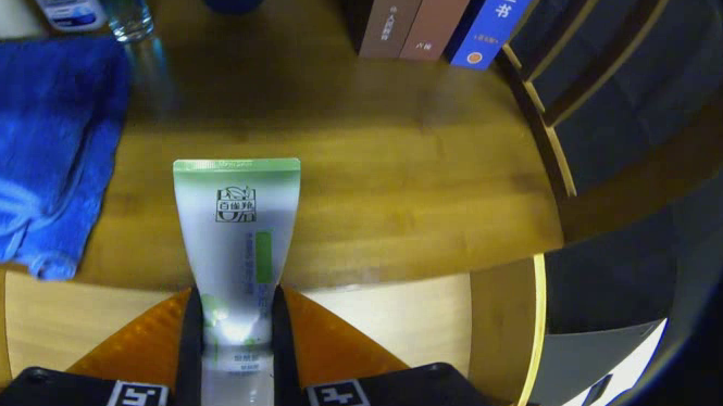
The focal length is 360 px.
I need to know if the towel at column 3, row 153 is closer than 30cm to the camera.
yes

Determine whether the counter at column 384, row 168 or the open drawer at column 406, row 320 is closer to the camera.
the counter

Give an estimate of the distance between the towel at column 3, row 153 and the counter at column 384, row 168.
23cm

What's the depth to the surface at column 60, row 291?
23cm

